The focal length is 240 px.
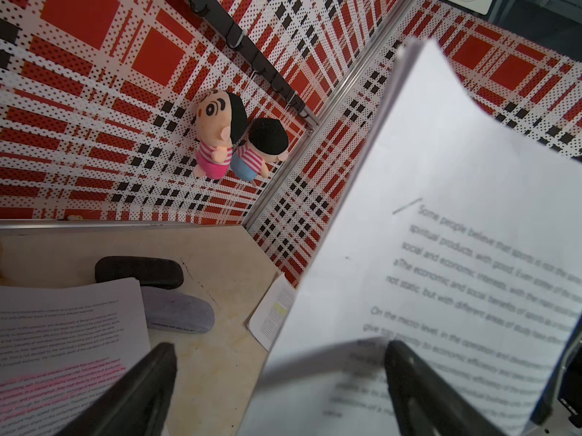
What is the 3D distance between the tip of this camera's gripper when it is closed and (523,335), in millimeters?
101

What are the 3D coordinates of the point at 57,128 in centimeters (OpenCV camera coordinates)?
(-38.1, -13.6, 37.9)

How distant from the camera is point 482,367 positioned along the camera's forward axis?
0.346ft

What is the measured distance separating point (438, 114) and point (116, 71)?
1.599 ft

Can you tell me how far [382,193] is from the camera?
81 mm

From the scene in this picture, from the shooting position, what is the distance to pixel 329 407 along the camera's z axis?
96 mm

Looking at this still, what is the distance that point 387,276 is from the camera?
90 mm

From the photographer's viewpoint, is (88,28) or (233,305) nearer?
(88,28)

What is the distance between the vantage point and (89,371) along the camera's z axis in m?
0.315

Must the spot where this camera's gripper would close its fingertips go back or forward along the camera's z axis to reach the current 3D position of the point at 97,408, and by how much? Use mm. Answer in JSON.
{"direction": "back", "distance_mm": 33}

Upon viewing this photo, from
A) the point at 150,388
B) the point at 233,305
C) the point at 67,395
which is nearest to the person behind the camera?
the point at 150,388

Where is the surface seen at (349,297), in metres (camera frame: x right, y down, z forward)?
(0.021, 0.026, 0.089)

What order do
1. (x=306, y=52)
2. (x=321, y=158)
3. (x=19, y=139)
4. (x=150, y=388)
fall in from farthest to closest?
(x=321, y=158)
(x=306, y=52)
(x=19, y=139)
(x=150, y=388)

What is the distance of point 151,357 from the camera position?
83 mm

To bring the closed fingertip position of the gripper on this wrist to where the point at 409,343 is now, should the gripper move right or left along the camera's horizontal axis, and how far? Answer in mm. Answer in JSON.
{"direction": "right", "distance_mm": 49}

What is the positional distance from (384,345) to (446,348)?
2.6 centimetres

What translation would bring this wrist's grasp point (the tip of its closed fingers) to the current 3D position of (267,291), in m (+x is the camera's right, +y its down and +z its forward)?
(-0.066, 0.156, 0.641)

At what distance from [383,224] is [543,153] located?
6.4 centimetres

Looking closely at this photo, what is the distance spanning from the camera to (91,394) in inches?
11.93

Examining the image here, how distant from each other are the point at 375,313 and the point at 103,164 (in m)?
0.576

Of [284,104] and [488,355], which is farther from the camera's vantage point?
[284,104]

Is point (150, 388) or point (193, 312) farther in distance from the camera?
point (193, 312)

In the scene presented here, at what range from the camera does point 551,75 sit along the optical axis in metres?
0.646

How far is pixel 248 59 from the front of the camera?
0.482 m

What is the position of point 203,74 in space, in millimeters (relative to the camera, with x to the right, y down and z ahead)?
(-178, -273, 486)

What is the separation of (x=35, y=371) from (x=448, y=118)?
45.5 cm

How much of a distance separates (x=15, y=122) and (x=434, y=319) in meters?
0.546
